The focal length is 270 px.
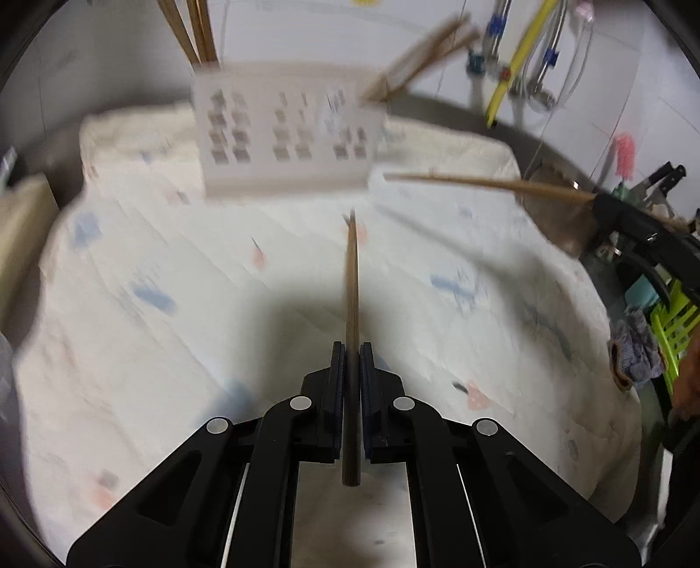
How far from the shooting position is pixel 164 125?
0.23 m

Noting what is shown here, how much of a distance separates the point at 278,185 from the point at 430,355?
21.6cm

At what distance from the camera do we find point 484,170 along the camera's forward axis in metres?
0.43

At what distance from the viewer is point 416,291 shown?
0.22 meters

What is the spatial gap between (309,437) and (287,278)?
0.15m

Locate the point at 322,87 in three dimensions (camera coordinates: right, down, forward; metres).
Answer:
(-0.026, -0.170, 0.189)

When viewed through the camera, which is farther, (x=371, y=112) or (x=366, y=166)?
(x=366, y=166)

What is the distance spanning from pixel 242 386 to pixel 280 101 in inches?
8.86

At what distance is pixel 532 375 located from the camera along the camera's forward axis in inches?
7.23

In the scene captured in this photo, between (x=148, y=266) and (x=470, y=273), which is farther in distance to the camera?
(x=470, y=273)

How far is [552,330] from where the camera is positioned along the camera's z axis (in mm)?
221

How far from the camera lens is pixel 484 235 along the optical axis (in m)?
0.30

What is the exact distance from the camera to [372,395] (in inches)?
3.23

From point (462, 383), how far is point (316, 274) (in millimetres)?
139

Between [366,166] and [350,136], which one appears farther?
[366,166]

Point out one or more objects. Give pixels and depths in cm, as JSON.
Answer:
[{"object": "holder", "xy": [286, 136], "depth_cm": 22.0}]

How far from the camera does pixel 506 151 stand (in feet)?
1.41

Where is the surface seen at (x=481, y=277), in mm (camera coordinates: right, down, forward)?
(129, -5, 249)
